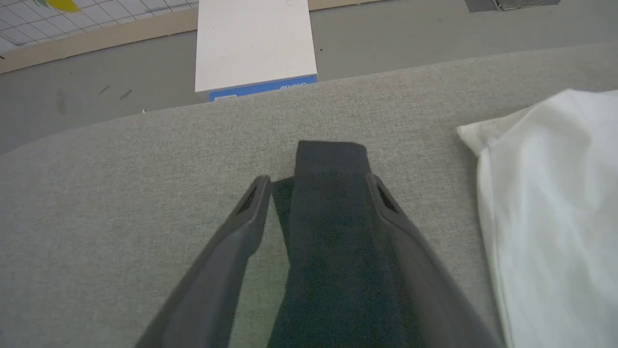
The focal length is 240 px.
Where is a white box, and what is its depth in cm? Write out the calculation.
Pixel: (253, 44)
Endpoints: (196, 50), (314, 50)
Size in the image = 314 - 196 = 118 px
True size ~ 23.0 cm
Depth = focal length * true size / size in the image = 240 * 23.0 / 118 = 46.8 cm
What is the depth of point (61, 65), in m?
0.68
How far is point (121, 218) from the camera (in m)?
0.15
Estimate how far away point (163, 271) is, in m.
0.13
